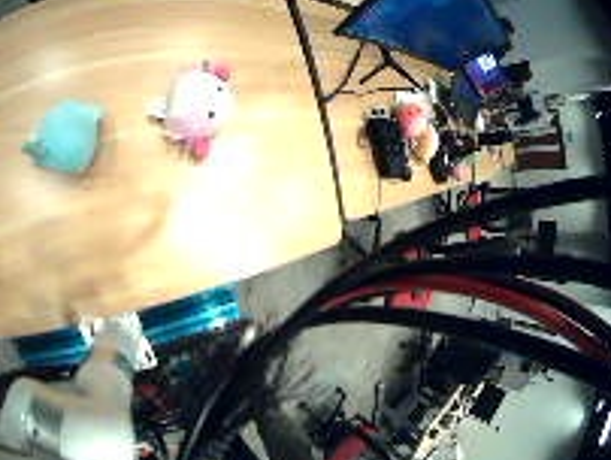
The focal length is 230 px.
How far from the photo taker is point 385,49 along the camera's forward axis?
0.730 metres

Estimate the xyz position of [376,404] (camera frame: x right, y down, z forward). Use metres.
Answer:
(0.839, 1.865, 2.095)

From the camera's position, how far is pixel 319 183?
0.537 metres

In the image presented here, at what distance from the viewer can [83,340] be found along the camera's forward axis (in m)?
0.322

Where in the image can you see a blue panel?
[428, 10]

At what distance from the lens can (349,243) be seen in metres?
1.634

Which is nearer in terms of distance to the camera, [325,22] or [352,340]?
[325,22]

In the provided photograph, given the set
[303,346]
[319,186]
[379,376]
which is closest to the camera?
[319,186]

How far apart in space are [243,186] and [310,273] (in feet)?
3.678

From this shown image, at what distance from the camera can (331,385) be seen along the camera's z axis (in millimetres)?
1716

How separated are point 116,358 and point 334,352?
1.693 m

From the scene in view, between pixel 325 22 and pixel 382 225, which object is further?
pixel 382 225

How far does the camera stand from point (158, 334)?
41.5 centimetres

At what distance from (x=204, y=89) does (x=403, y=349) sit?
280.2cm

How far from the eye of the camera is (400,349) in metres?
2.246

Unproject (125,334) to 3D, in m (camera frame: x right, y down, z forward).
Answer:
(-0.340, 0.218, 0.337)

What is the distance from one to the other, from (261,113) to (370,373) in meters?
2.377

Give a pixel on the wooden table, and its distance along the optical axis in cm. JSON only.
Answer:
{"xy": [134, 225], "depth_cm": 32.3}

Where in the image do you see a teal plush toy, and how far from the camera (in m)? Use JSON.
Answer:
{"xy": [65, 137], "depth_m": 0.190}

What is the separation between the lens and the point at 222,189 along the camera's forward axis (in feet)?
1.341
